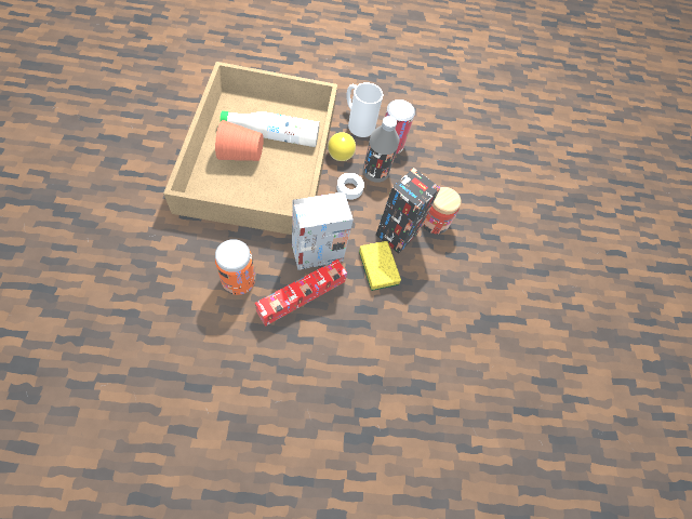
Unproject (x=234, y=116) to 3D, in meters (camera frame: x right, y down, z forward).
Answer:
(-0.263, -0.337, 1.057)

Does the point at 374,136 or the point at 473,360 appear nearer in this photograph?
the point at 473,360

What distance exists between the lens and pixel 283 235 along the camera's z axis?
3.219 feet

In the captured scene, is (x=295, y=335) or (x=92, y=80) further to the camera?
(x=92, y=80)

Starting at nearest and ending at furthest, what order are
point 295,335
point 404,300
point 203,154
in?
point 295,335 → point 404,300 → point 203,154

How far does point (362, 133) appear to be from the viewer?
3.691 feet

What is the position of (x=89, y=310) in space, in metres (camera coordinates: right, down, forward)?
(-0.490, 0.098, 0.857)

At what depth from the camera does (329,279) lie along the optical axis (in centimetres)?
89.5

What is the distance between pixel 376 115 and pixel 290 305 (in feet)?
1.72

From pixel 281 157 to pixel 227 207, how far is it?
0.23 m

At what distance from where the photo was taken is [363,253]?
37.56 inches

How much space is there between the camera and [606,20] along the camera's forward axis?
149.7 cm

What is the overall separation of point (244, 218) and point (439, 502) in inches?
25.74

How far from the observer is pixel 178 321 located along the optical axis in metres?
0.87

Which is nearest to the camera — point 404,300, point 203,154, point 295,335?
point 295,335

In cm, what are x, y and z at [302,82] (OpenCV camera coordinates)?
(-10.8, -43.4, 110.3)

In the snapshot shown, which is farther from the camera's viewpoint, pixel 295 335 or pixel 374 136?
pixel 374 136

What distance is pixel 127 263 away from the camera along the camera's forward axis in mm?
909

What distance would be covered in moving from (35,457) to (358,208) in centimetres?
76.0

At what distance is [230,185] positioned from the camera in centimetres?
102.1

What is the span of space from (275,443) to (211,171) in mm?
608

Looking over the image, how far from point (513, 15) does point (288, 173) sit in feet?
3.20

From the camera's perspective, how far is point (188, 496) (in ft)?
2.42
